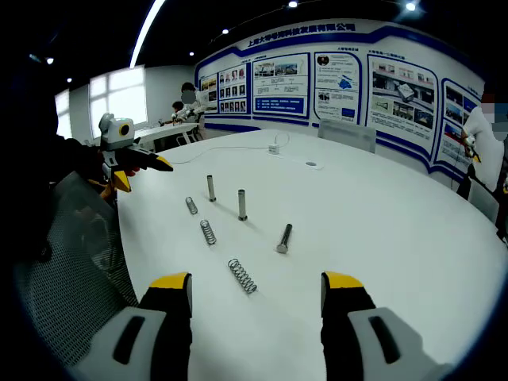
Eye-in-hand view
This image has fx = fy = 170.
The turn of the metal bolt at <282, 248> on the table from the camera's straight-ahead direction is 17 deg.
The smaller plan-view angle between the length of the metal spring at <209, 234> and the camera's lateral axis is 60 deg.
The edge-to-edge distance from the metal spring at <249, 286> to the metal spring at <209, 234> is 4.5 centimeters.
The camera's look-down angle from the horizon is 29 deg.
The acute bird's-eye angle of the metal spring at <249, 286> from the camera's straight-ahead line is 32 deg.
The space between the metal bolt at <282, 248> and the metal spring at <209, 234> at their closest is 9.4 centimeters.
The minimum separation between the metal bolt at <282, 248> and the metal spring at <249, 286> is 6.0 centimeters.
